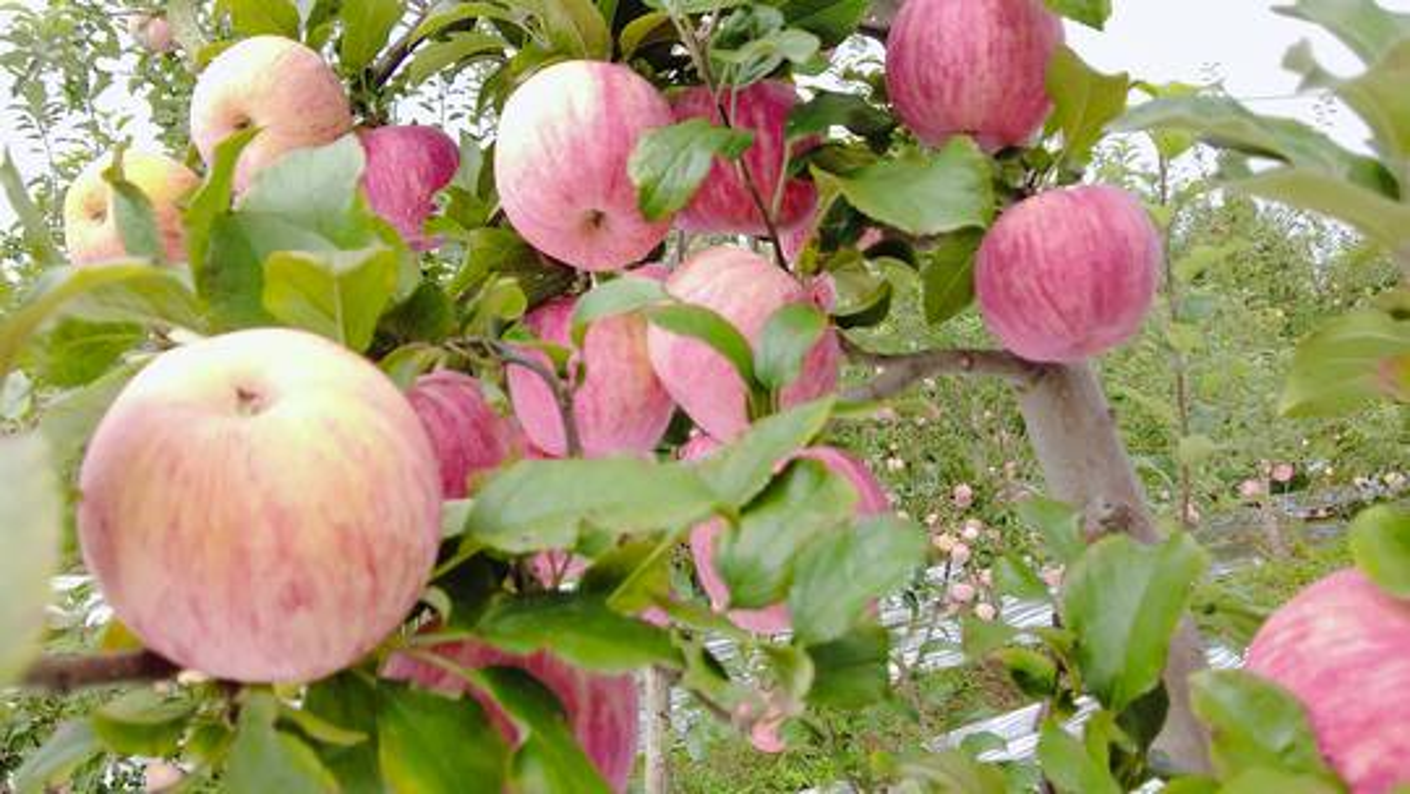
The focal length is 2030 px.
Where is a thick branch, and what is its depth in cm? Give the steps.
Position in the image: (938, 366)
Edges: (844, 395), (1040, 364)
Size in the image = √((1040 − 844)² + (395 − 364)²) = 198 px
Physical size ≈ 8.4 cm
Depth = focal length × physical size ÷ size in the image = 2030 × 8.4 ÷ 198 = 86.1 cm
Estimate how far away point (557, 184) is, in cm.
78.5
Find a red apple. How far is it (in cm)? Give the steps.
Position in the image: (259, 505)
Edges: (82, 481), (439, 531)
Size in the image = √((439 − 82)² + (531 − 481)²) = 360 px
Physical size ≈ 9.6 cm
Depth = focal length × physical size ÷ size in the image = 2030 × 9.6 ÷ 360 = 54.1 cm
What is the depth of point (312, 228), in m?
0.63
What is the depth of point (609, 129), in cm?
78.1
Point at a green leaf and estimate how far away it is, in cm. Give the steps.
Position in the image: (583, 500)
Edges: (471, 513), (708, 487)
Size in the image = √((708 − 471)² + (513 − 487)²) = 238 px
Physical size ≈ 6.8 cm
Depth = focal length × physical size ÷ size in the image = 2030 × 6.8 ÷ 238 = 58.0 cm
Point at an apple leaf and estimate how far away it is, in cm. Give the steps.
Position in the image: (923, 189)
Edges: (821, 181), (993, 189)
Size in the image = √((993 − 821)² + (189 − 181)²) = 172 px
Physical size ≈ 6.6 cm
Depth = focal length × physical size ÷ size in the image = 2030 × 6.6 ÷ 172 = 77.9 cm
